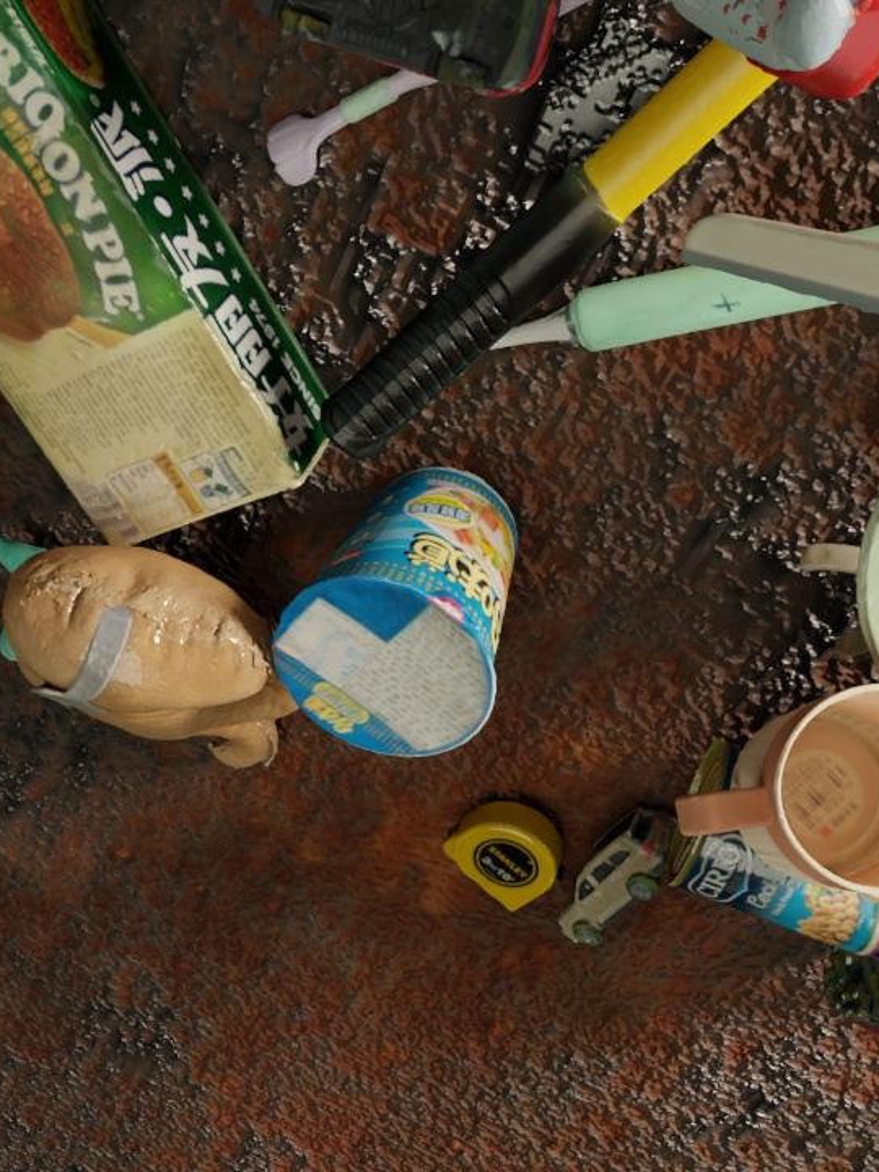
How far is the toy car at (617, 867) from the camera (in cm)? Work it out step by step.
Opposite edges: (662, 811), (579, 943)
Physical size ~ 8.2 cm
Size in the image = sqrt((662 - 579)**2 + (943 - 811)**2) = 156 px
Focal length ~ 1490 px
Depth = focal length * physical size / size in the image = 1490 * 8.2 / 156 = 78.3 cm
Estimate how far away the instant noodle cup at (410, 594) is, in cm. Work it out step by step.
Opposite edges: (406, 474), (406, 758)
Physical size ~ 12.7 cm
Size in the image = 758 - 474 = 284 px
Depth = focal length * physical size / size in the image = 1490 * 12.7 / 284 = 66.6 cm
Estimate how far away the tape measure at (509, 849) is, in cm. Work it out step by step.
Opposite edges: (466, 814), (551, 887)
Physical size ~ 6.0 cm
Size in the image = sqrt((551 - 466)**2 + (887 - 814)**2) = 112 px
Depth = focal length * physical size / size in the image = 1490 * 6.0 / 112 = 79.8 cm
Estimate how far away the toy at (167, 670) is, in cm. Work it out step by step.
Opposite edges: (6, 584), (297, 709)
Physical size ~ 15.5 cm
Size in the image = sqrt((297 - 6)**2 + (709 - 584)**2) = 317 px
Depth = focal length * physical size / size in the image = 1490 * 15.5 / 317 = 72.9 cm
